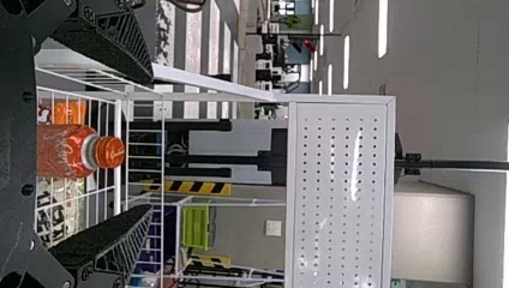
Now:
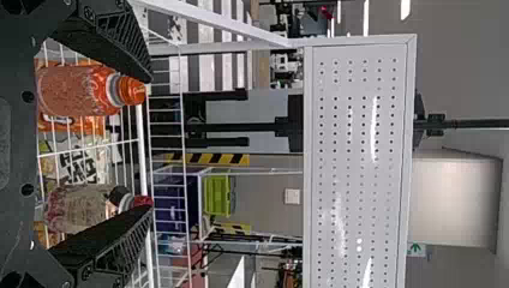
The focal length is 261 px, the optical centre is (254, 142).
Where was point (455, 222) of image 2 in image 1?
[433, 257]
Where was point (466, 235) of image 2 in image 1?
[444, 271]
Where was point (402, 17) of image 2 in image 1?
[380, 55]
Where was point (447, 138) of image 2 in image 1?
[423, 175]
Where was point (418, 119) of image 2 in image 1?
[396, 157]
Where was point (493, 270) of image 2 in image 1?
out of view
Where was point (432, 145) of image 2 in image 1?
[409, 179]
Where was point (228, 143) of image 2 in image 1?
[210, 173]
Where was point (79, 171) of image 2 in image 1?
[46, 219]
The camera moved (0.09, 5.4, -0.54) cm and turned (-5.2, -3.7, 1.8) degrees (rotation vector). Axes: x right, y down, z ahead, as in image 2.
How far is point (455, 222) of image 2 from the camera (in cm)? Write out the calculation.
Same point in image 1: (433, 257)
Lens distortion: small
Corrected for the turn = (433, 257) rotated by (5.2, 3.7, -1.8) degrees = (455, 229)
Disparity in y = 229 − 222 = 7 px, too small to triangulate
Depth ≈ 197.5 cm
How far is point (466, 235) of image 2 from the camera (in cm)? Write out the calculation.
Same point in image 1: (444, 271)
Lens distortion: small
Corrected for the turn = (444, 271) rotated by (5.2, 3.7, -1.8) degrees = (466, 242)
Disparity in y = 242 − 235 = 7 px, too small to triangulate
Depth ≈ 196.6 cm
